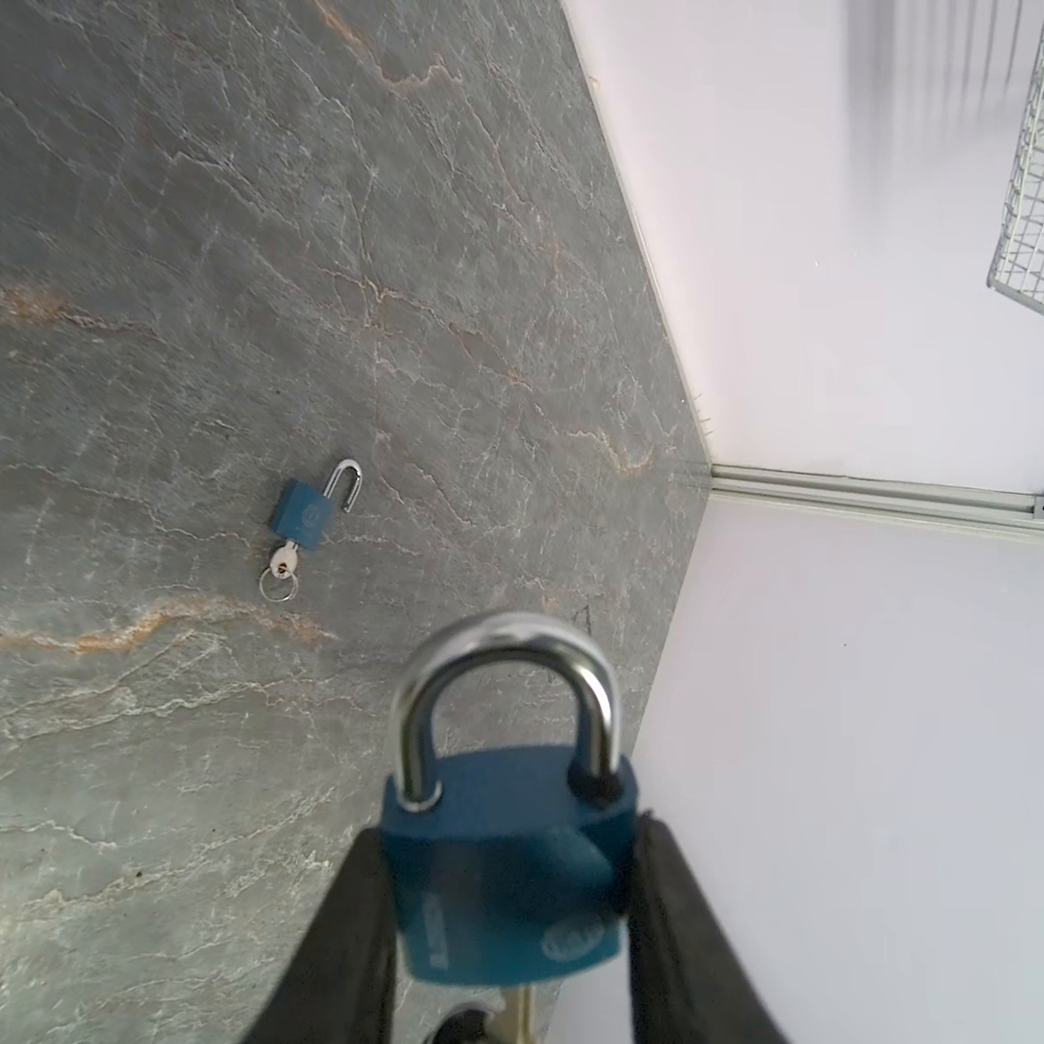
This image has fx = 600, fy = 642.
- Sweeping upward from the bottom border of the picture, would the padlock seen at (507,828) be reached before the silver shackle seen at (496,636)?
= yes
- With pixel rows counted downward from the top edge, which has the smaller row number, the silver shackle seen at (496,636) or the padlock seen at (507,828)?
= the silver shackle
